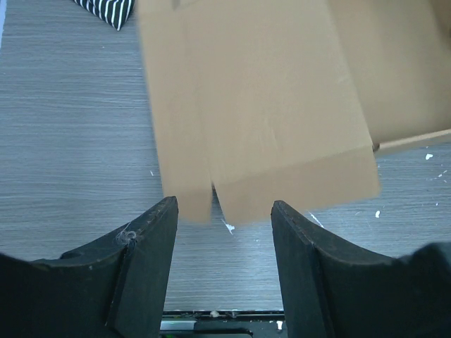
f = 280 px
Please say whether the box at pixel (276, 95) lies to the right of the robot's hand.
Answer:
yes
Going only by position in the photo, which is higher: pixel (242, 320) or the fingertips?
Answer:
the fingertips
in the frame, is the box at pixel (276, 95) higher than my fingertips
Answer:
yes
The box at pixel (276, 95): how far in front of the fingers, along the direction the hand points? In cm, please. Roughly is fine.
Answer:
~22 centimeters
